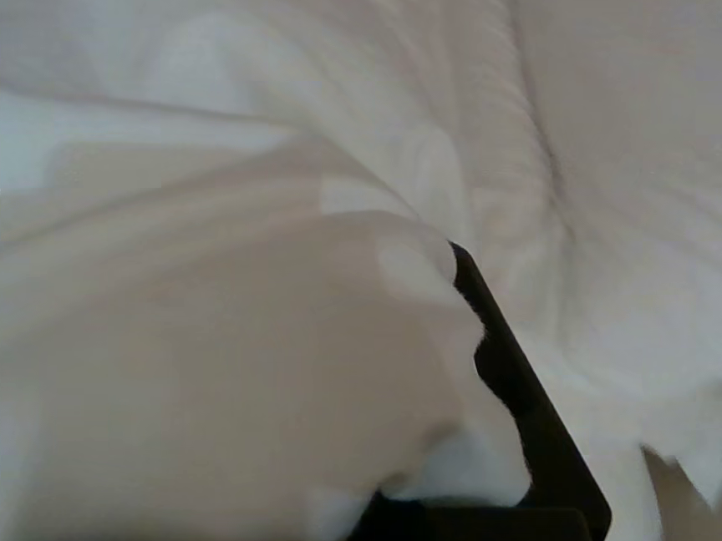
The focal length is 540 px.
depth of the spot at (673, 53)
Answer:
approximately 55.9cm
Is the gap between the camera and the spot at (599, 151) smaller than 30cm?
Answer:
no
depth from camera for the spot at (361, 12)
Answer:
approximately 47.8cm
